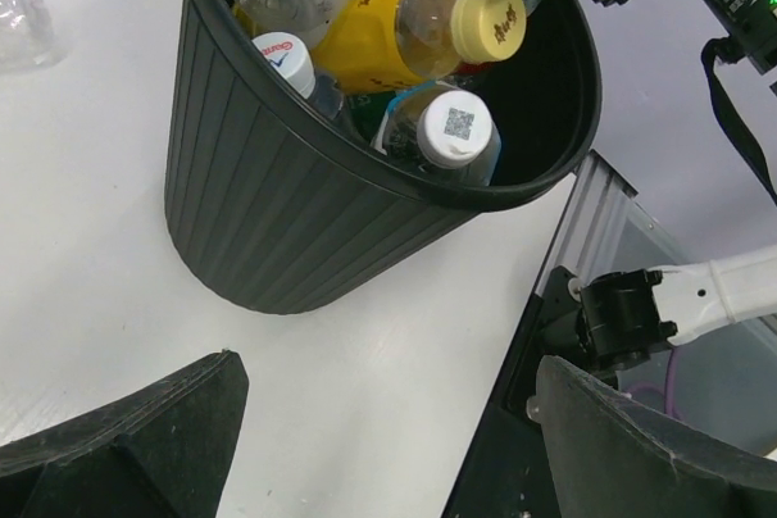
In a top-to-bottom list of what's in the photo, would the white-capped bottle @ x=437, y=135 be placed after the yellow bottle @ x=404, y=33? Format: JSON
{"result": "yes"}

With y growing downward, would a filter keeping objects whose y is greater than the y of the white-capped bottle @ x=437, y=135 keep the yellow bottle @ x=404, y=33? Format: JSON
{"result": "no"}

